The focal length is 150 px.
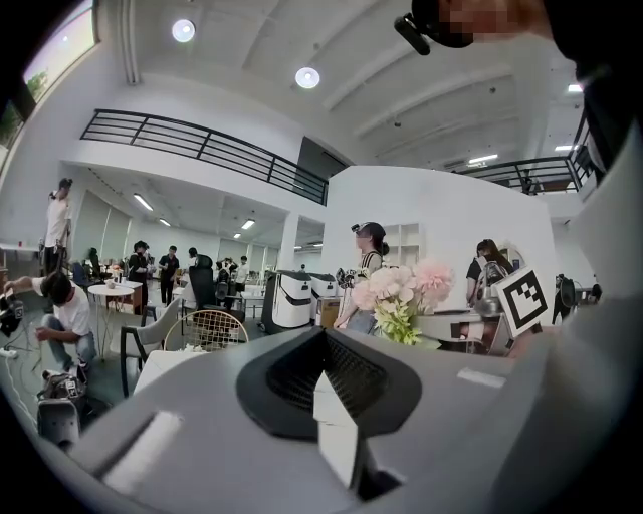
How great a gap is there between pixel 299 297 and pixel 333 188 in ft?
9.743

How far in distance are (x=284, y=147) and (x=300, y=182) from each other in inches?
43.36

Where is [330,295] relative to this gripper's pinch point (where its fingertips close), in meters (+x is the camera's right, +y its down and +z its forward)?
(0.168, 0.694, 2.601)

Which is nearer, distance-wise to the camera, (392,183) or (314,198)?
(392,183)

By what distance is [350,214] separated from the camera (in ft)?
10.530

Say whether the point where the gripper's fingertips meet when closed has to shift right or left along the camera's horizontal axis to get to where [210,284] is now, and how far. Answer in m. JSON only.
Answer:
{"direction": "left", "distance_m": 1.411}

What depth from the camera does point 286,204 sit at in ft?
10.705

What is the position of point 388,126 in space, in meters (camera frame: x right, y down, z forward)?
(2.468, -4.663, 4.273)

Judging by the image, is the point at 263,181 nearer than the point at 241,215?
Yes

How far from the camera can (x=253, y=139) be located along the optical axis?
2919mm

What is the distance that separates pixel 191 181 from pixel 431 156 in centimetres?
790.1

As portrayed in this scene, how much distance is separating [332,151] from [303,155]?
3.497ft

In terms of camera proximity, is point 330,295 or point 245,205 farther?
point 245,205

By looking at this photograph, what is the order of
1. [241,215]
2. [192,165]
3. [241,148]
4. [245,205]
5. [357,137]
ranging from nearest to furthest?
[192,165]
[241,148]
[245,205]
[241,215]
[357,137]

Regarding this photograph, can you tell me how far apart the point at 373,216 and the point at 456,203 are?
56.26 inches

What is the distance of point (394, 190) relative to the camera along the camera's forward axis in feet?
8.116

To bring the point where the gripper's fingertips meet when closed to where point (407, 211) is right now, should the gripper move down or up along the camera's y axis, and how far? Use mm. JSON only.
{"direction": "up", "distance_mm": 771}

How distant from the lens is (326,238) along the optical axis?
12.092ft

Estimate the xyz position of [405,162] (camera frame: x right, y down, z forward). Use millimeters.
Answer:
(3738, -4093, 5560)

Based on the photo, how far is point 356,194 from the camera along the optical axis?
317.3 cm

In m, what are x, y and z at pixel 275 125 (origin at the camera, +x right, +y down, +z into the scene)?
(-1.182, -3.433, 3.229)

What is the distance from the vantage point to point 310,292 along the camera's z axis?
8.140 ft

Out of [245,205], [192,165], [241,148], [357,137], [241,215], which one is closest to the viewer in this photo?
[192,165]

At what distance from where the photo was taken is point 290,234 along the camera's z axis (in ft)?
10.902

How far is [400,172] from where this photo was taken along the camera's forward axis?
7.934 feet

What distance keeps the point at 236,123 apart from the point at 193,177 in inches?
69.64

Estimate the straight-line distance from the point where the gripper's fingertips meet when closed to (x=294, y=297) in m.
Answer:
2.201
